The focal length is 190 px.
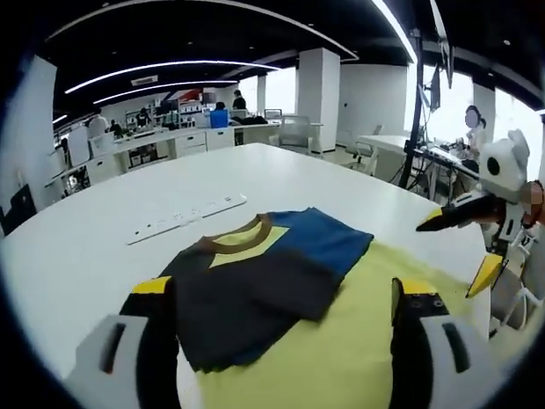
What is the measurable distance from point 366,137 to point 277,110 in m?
3.022

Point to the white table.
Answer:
(98, 215)

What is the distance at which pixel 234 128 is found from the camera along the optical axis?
226.8 centimetres

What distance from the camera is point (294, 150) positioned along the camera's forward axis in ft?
8.459

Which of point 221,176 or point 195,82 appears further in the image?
point 195,82

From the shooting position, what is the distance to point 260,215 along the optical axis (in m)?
0.369

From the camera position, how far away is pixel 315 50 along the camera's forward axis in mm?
3181

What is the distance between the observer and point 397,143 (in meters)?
1.678

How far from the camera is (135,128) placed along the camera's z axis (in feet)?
12.895

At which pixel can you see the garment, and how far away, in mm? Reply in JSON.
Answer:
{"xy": [282, 286], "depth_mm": 220}

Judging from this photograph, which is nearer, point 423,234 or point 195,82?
point 423,234

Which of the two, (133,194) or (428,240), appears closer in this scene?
(428,240)

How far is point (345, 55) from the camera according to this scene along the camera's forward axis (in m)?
3.400

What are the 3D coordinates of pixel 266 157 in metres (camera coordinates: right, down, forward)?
(-0.025, -0.198, 0.774)

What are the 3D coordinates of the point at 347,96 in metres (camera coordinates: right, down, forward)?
(2.044, -2.993, 4.190)

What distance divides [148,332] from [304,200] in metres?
0.414

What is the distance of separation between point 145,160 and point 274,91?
4.438 meters

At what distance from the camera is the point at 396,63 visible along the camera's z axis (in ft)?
9.116

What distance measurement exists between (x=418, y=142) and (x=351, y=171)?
0.362 m
